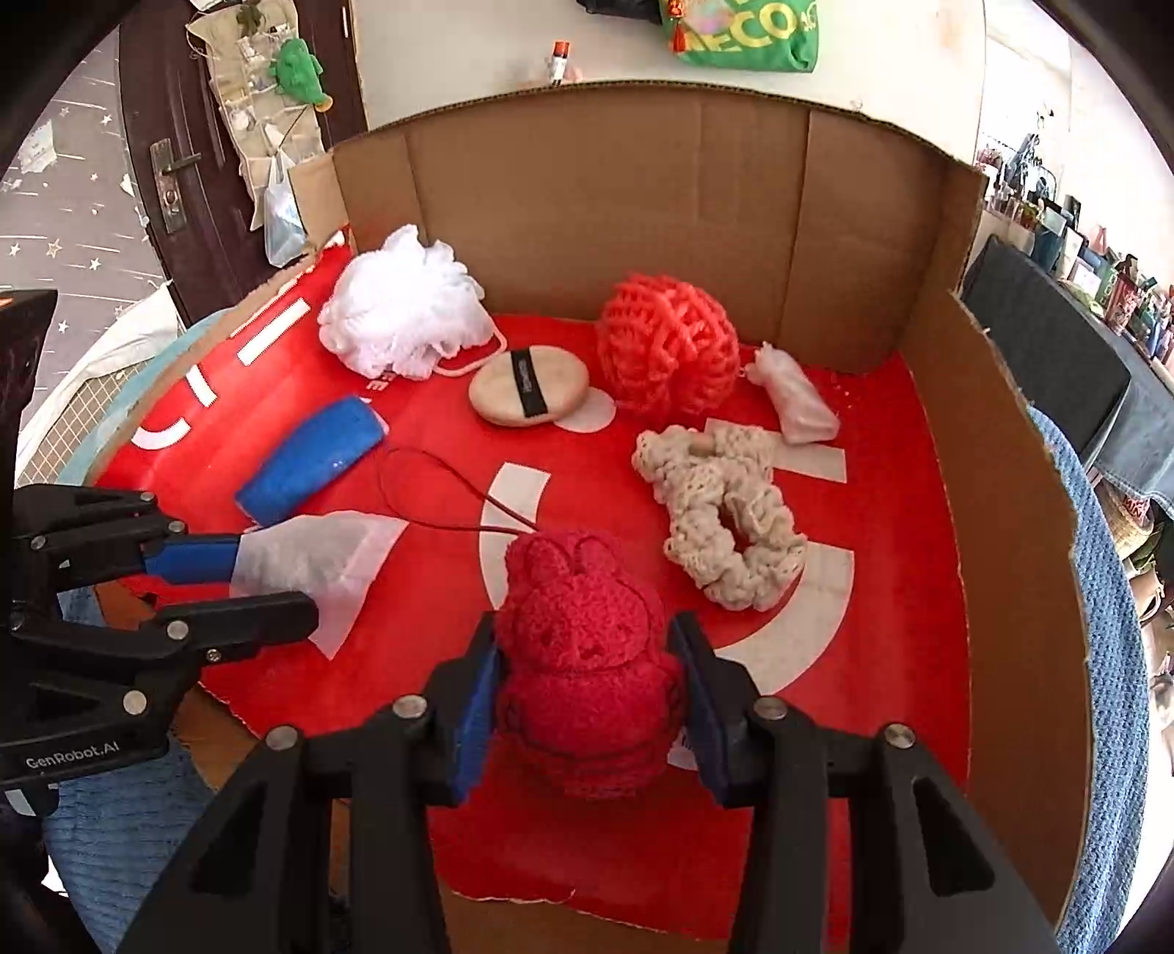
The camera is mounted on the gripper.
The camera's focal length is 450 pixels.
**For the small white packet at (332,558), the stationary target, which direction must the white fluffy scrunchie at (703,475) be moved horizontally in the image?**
left

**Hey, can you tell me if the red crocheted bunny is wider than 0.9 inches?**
yes

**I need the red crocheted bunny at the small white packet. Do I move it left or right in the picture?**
left

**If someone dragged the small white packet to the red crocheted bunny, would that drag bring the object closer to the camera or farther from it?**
closer

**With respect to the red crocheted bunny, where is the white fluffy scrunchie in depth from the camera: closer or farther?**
farther

